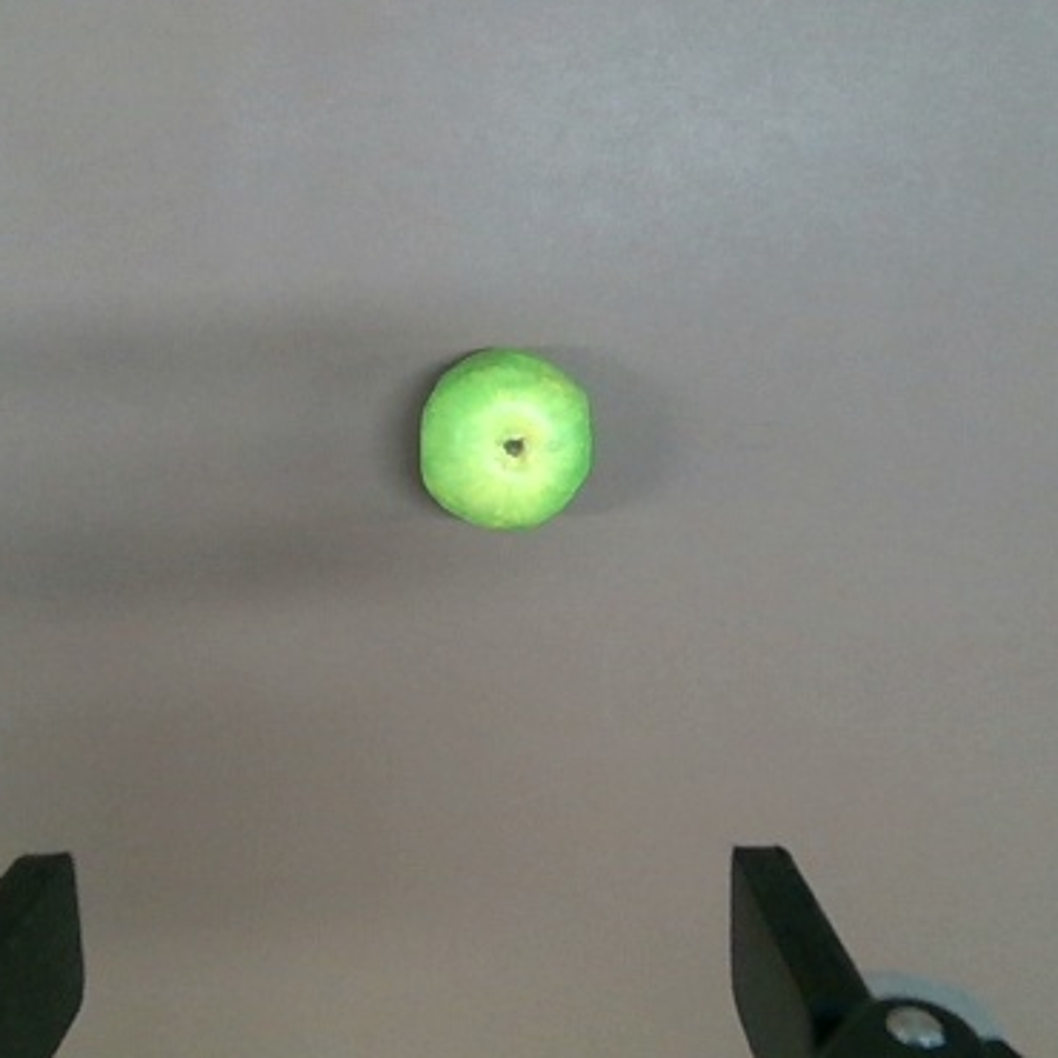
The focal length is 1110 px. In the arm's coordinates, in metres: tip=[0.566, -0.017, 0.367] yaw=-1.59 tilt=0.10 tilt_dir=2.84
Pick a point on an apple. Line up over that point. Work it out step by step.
Apple: pixel (507, 421)
Where the gripper would land: (464, 459)
Gap right in the picture ≈ 0.018 m
Gap up in the picture ≈ 0.015 m
Picture right, in the arm's axes = (cos(yaw), sin(yaw)) = (cos(-1.59), sin(-1.59)) = (-0.019, -1.000)
Picture up, in the arm's axes = (-sin(yaw), cos(yaw)) = (1.000, -0.019)
Move = gap right · picture right + gap up · picture up = 0.018 · (-0.019, -1.000) + 0.015 · (1.000, -0.019) = (0.015, -0.018) m
Goal = tip + move = (0.566, -0.017) + (0.015, -0.018) = (0.581, -0.035) m
Distance to move = √(0.015² + (-0.018)²) = 0.023 m
Already lined up (within 0.02 m)? 0.023 ≥ 0.02, so no
